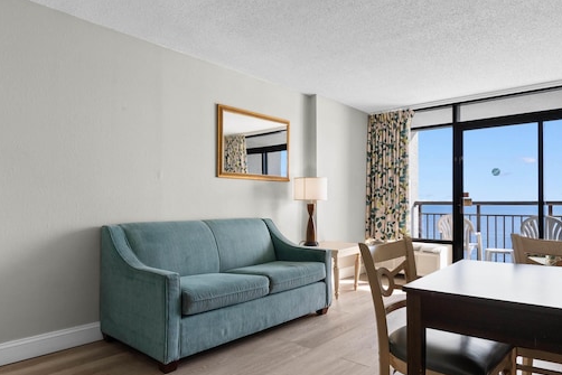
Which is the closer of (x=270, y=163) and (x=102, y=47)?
(x=102, y=47)

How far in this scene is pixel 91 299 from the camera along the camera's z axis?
286cm

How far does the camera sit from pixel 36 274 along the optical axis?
8.53 ft

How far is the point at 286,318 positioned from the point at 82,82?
8.02 feet

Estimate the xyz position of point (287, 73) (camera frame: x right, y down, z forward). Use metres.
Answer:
(0.07, -1.21, 3.99)

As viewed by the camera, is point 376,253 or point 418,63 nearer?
point 376,253

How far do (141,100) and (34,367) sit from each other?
2.09 m

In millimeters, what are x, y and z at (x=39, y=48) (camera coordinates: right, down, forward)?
(-1684, -967, 2679)

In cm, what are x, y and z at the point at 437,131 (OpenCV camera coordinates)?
(239, -85, 567)

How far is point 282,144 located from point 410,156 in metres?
2.20

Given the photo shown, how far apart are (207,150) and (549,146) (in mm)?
4020

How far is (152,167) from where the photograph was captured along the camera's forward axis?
3.24 meters

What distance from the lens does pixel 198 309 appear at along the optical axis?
2.41m

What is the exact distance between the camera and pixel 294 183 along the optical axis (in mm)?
4369

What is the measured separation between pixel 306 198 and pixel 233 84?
1.46 meters

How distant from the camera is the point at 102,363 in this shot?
2.45 metres

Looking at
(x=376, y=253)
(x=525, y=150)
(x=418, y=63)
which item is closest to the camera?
(x=376, y=253)

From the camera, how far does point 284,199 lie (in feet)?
14.6

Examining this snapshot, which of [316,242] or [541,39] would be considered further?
[316,242]

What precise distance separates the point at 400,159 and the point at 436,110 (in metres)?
0.95

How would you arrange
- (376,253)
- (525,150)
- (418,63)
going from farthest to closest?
(525,150) > (418,63) > (376,253)

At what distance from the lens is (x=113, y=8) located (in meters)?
2.70

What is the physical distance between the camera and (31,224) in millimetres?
2584
